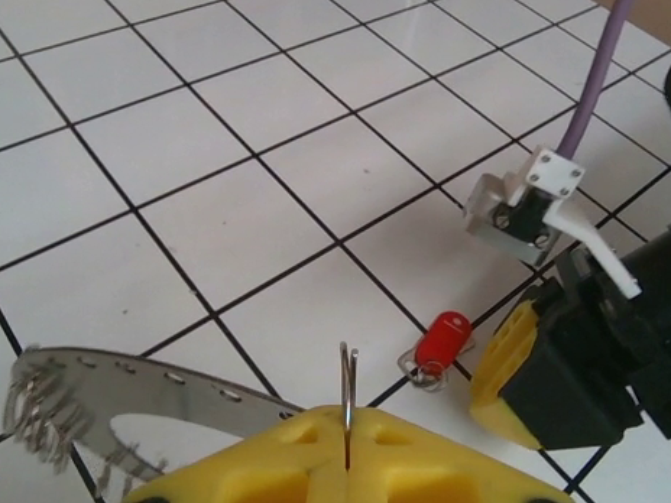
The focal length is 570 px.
[request] Find the distance between the spot at (x=158, y=23) and the camera.
[a] 0.345 m [b] 0.517 m
[reply] [b] 0.517 m
[request] Find the distance between the spot at (x=172, y=12) and the camera.
[a] 1.152 m [b] 2.497 m [c] 0.532 m [d] 5.412 m
[reply] [c] 0.532 m
[request] Find the distance between the spot at (x=152, y=262) and the camera.
[a] 0.239 m [b] 0.362 m [c] 0.550 m
[reply] [b] 0.362 m
[request] Find the distance between the spot at (x=328, y=493) and the camera.
[a] 0.039 m [b] 0.023 m [c] 0.115 m [d] 0.067 m
[reply] [d] 0.067 m
[request] Find the distance between the spot at (x=343, y=136) and the camera.
[a] 0.738 m [b] 0.458 m
[reply] [b] 0.458 m
